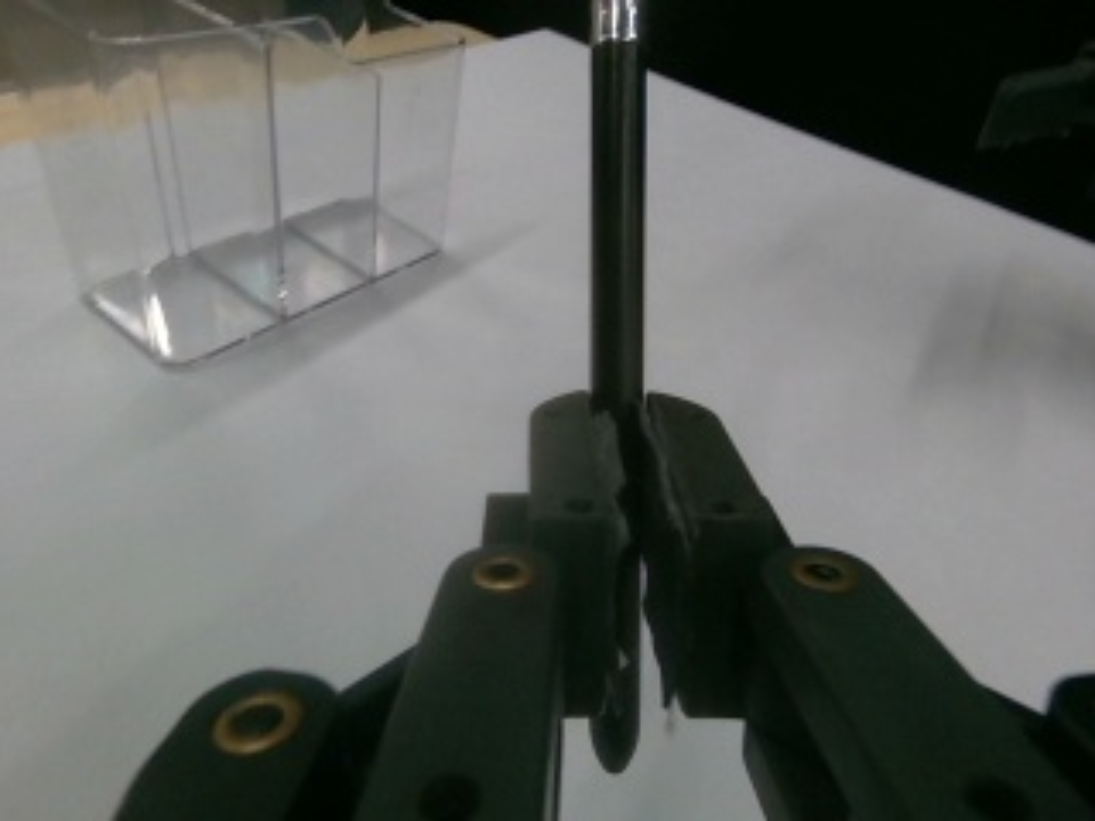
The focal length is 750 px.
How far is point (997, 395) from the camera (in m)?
0.311
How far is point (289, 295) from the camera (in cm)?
25.5
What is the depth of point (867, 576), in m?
0.070
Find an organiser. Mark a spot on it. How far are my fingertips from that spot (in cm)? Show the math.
Where the fingertips would meet: at (607, 460), depth ≈ 11.4 cm
Organiser: at (244, 118), depth ≈ 20.5 cm
Forward = object depth - fingertip depth = 20.5 - 11.4 = 9.1 cm
Right of the fingertips ≈ -9.3 cm
Down from the fingertips ≈ -8.9 cm
Straight-line distance = √(forward² + right² + down²) = √(9.1² + (-9.3)² + (-8.9)²) = 15.8 cm
